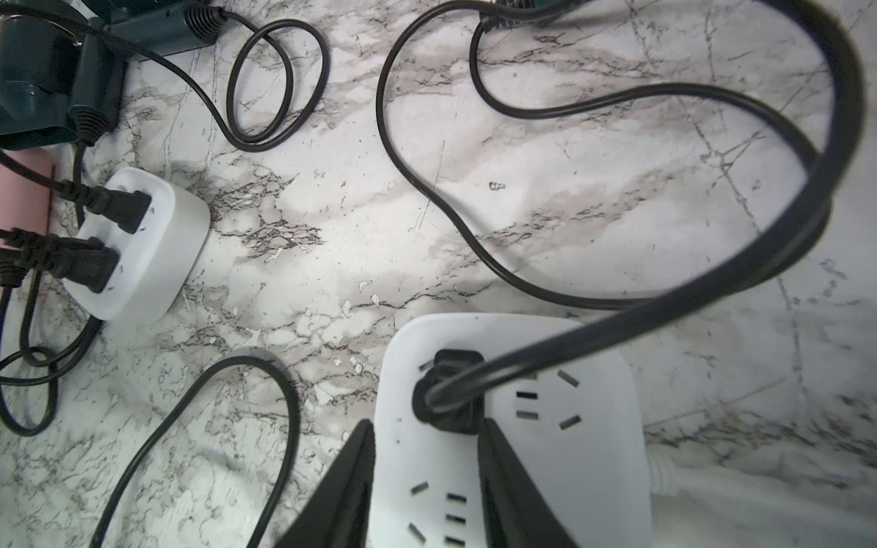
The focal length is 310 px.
Would the white power strip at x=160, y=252 appear on the left or right if this photo were shown mirrored?

right

Which way should the camera pan to bring the black plug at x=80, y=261 to the middle of the frame: right or left?

left

